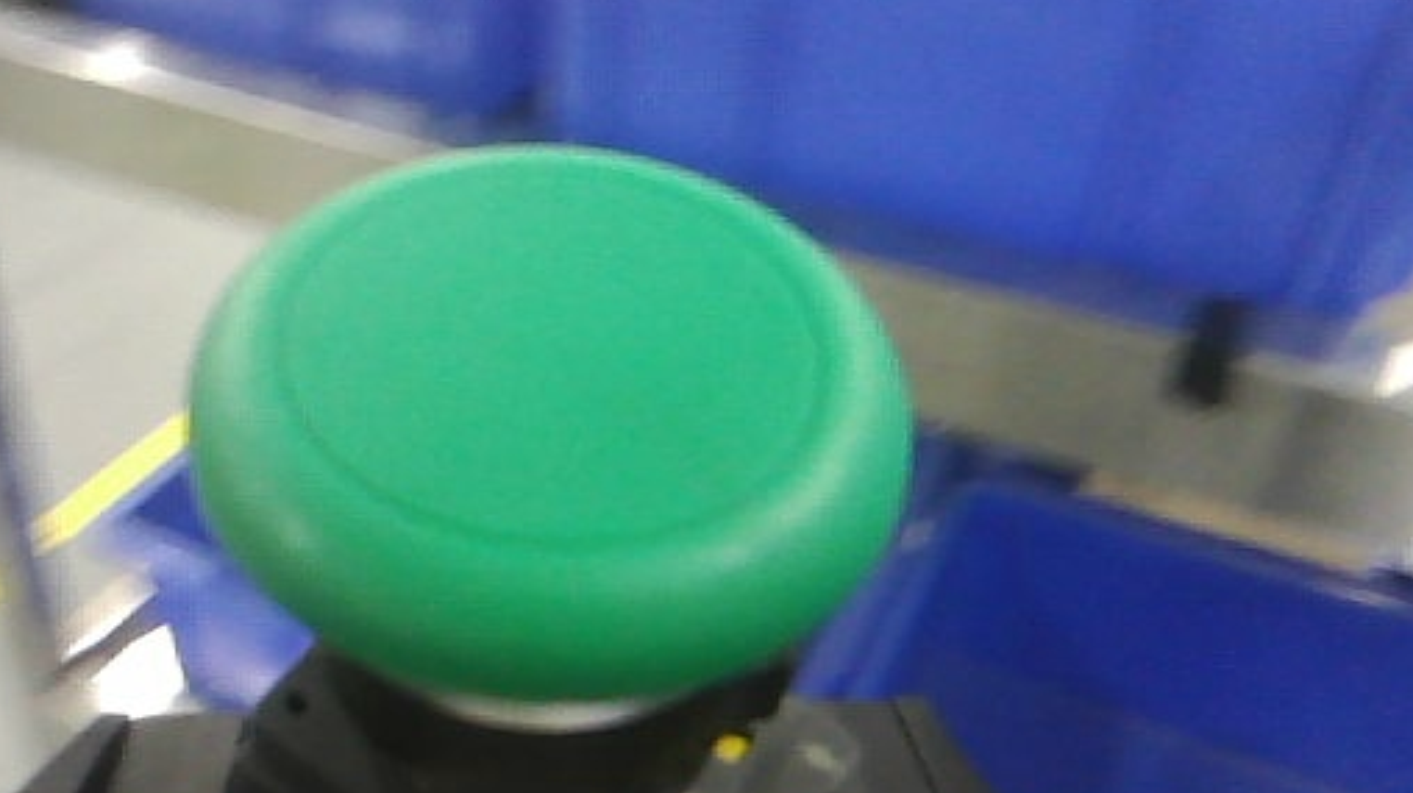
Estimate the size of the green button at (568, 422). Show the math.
Actual span ≈ 4.9 cm
Opposite edges: (193, 422), (908, 422)
Apparent span = 908 − 193 = 715 px
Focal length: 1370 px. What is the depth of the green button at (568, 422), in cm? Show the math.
Distance from the camera = focal length × actual span / apparent span = 1370 × 4.9 / 715 = 9.4 cm
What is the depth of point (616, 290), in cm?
10.2
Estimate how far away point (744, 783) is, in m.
0.10
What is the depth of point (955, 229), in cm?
51.7
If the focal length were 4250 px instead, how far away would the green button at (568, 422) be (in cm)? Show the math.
Distance from the camera = focal length × actual span / apparent span = 4250 × 4.9 / 715 = 29.1 cm
